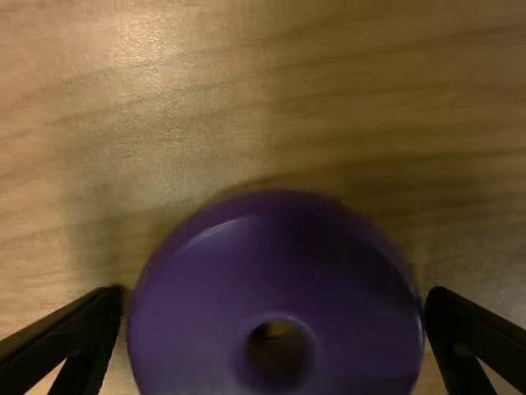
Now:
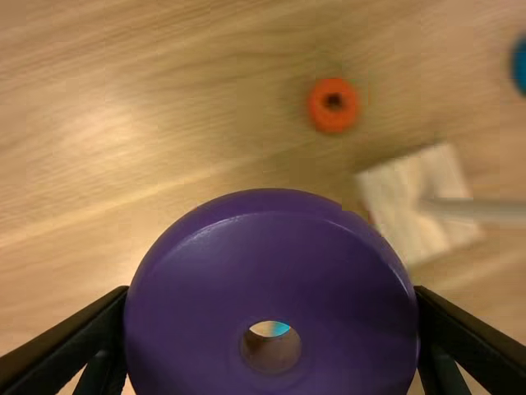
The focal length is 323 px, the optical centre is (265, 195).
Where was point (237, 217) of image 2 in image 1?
moved
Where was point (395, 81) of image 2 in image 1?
out of view
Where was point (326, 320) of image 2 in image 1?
moved
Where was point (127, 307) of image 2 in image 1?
on the gripper
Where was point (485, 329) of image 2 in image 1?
on the gripper
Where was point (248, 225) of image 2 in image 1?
moved
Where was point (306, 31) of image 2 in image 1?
out of view
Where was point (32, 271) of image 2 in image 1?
out of view
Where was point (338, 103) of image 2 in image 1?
out of view
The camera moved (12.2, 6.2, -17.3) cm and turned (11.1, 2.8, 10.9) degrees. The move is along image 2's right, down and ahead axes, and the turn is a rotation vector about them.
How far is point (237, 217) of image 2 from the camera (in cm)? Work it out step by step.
Match in image 1: it moved, so can't triangulate
Estimated depth ≈ 7.0 cm
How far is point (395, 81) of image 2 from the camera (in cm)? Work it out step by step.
Match in image 1: out of view, so can't triangulate
Estimated depth ≈ 27.8 cm
